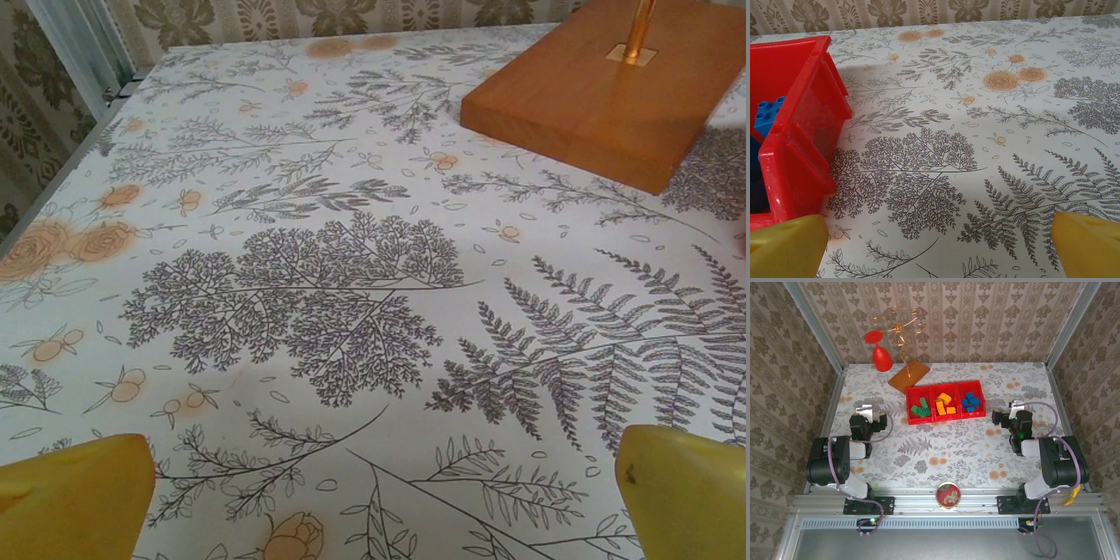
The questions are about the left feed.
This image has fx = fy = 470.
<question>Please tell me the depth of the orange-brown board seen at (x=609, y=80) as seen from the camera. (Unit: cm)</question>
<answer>28.1 cm</answer>
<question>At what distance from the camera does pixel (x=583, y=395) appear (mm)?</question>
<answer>168 mm</answer>
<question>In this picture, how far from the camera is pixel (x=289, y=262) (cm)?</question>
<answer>22.5 cm</answer>
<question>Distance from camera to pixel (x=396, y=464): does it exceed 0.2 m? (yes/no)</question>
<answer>no</answer>
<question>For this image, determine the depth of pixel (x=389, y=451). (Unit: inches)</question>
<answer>6.3 in</answer>
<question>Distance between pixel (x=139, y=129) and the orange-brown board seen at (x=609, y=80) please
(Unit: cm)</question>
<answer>31.0 cm</answer>
